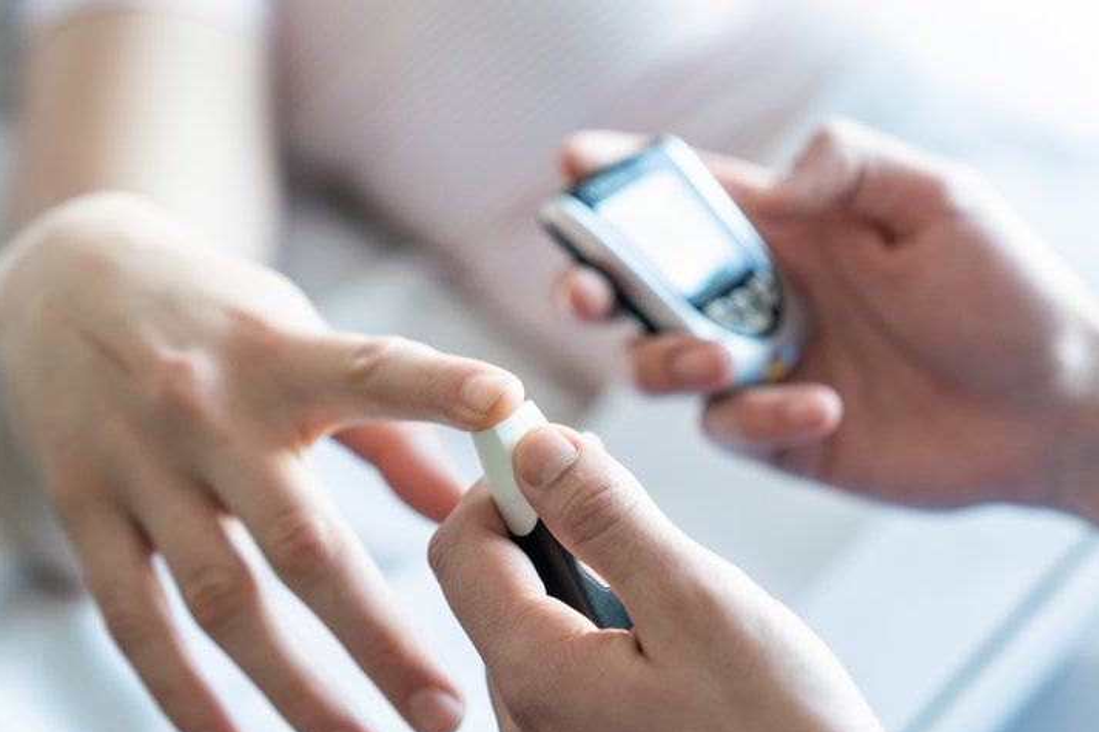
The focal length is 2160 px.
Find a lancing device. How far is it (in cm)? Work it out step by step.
Location: (537, 530)
Edge pixels: (487, 429), (600, 627)
Size in the image = sqrt((600 - 487)^2 + (627 - 429)^2) = 228 px
Actual size ≈ 5.5 cm
Distance = focal length * actual size / size in the image = 2160 * 5.5 / 228 = 52.1 cm
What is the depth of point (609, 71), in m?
0.736
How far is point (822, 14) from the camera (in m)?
0.744
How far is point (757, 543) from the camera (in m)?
0.708
